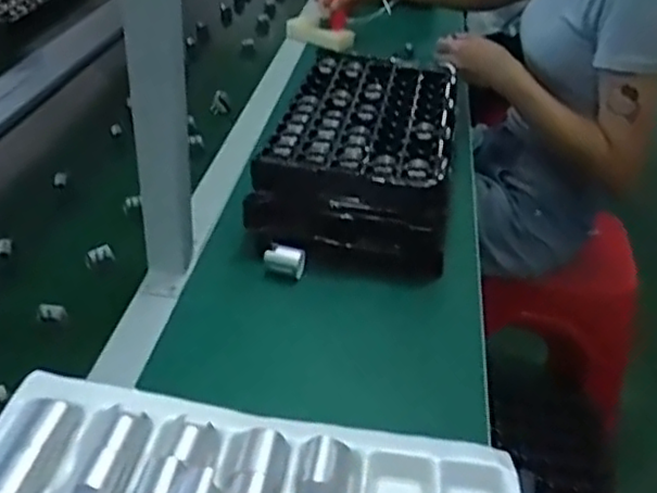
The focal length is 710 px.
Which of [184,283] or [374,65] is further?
[374,65]

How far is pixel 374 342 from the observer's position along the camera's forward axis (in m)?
0.723

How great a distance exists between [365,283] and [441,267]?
83mm

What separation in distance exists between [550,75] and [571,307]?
1.386ft

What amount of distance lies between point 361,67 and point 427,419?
55.4 cm

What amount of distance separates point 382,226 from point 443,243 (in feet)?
0.219

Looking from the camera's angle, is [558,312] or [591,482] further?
[558,312]

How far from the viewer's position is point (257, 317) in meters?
0.747

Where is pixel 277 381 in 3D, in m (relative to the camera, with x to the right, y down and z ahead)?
(-0.054, 0.143, 0.747)

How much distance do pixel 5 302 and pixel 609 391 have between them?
1.078 metres

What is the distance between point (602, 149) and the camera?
3.425 feet

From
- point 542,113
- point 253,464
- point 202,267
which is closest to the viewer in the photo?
point 253,464

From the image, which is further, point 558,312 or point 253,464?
point 558,312

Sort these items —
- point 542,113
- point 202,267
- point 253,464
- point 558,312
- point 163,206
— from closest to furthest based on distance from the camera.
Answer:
point 253,464 → point 163,206 → point 202,267 → point 542,113 → point 558,312

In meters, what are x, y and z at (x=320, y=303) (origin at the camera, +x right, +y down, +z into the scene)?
(-0.008, 0.059, 0.734)

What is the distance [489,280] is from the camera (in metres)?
1.244

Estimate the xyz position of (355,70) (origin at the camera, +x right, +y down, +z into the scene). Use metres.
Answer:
(0.040, -0.258, 1.033)

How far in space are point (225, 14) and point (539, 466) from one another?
1.089 m

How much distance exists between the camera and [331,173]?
755 millimetres

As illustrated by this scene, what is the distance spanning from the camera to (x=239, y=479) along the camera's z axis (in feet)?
1.326

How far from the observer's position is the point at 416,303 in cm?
71.6

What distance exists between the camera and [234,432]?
44.7cm

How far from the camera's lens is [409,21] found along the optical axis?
1535 mm
